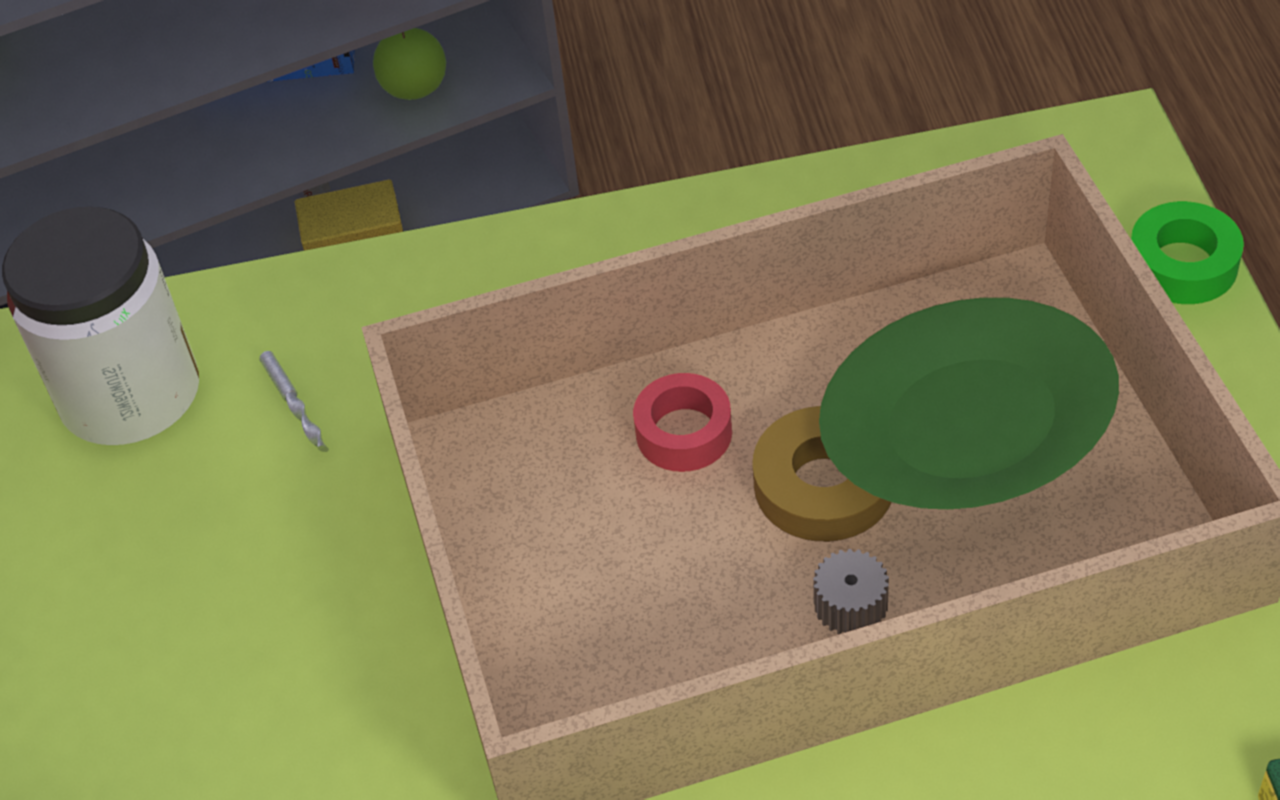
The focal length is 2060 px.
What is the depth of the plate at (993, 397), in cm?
99.9
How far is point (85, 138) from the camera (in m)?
1.886
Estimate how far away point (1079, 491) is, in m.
1.027
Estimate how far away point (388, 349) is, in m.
1.043
